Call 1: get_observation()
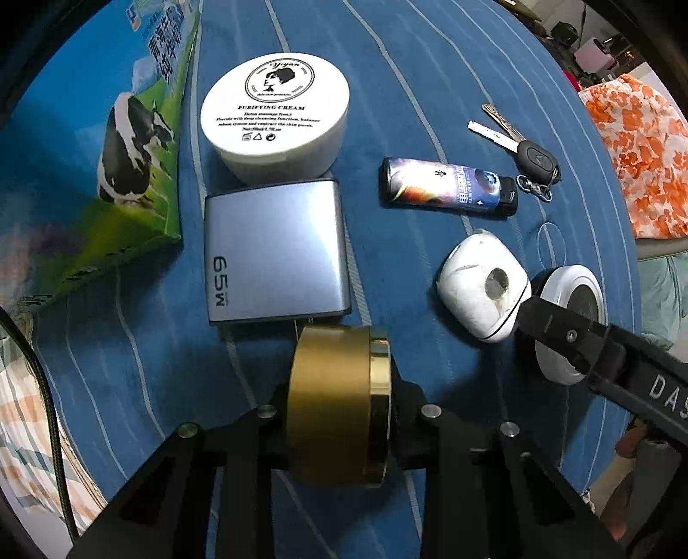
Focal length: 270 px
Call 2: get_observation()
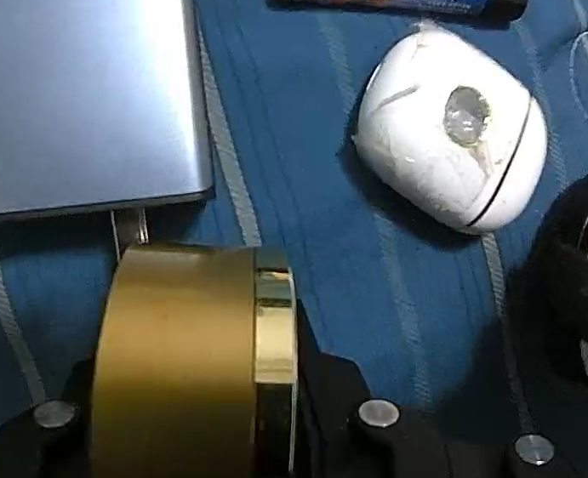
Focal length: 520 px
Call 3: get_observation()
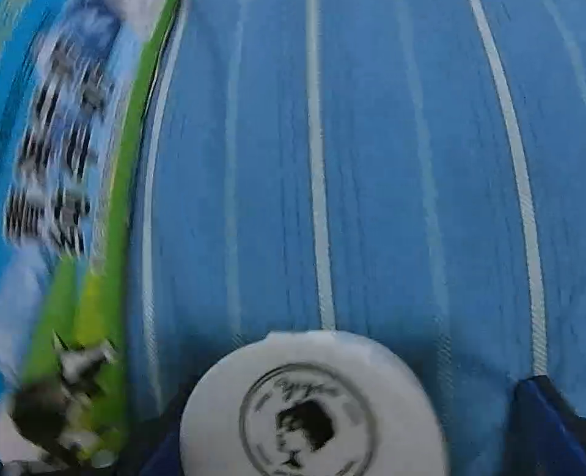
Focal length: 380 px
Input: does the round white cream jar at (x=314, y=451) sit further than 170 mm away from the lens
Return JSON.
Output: {"answer": false}
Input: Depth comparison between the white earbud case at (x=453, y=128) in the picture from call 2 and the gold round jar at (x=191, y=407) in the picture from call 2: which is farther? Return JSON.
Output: {"answer": "white earbud case"}
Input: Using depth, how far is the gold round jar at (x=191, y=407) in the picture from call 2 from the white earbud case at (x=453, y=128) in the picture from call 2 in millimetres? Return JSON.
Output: {"answer_mm": 86}
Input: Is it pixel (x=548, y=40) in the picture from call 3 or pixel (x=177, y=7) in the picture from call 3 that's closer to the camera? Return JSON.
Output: {"answer": "pixel (x=548, y=40) in the picture from call 3"}
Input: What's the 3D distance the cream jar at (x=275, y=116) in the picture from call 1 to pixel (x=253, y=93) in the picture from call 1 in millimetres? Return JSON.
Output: {"answer_mm": 19}
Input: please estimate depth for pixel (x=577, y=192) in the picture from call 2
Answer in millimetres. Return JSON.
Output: {"answer_mm": 146}
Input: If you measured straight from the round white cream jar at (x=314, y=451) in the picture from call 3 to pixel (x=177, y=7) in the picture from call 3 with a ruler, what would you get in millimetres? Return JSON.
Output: {"answer_mm": 207}
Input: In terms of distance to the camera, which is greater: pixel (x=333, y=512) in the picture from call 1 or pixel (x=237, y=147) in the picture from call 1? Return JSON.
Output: {"answer": "pixel (x=333, y=512) in the picture from call 1"}
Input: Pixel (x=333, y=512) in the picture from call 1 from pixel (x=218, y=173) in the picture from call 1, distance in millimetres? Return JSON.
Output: {"answer_mm": 201}
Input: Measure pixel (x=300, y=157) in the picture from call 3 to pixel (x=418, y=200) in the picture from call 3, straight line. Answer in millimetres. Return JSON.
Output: {"answer_mm": 42}
